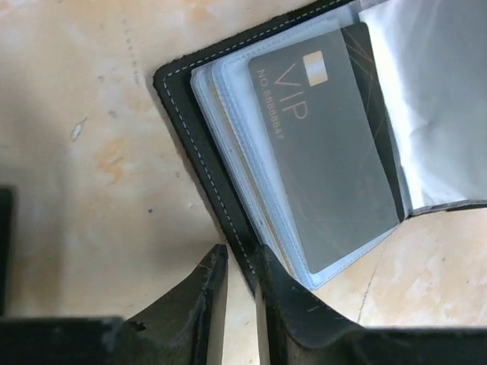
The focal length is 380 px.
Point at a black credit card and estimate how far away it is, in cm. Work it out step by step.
Pixel: (311, 77)
Endpoints: (305, 41), (366, 243)
Span in the image = √((366 - 305)² + (243 - 41)²) = 211 px
Actual span ≈ 8.3 cm
Distance from the camera = focal length × actual span / span in the image = 380 × 8.3 / 211 = 14.9 cm
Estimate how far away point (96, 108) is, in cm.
12.8
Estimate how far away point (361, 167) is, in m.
0.153
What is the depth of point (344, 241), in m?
0.155
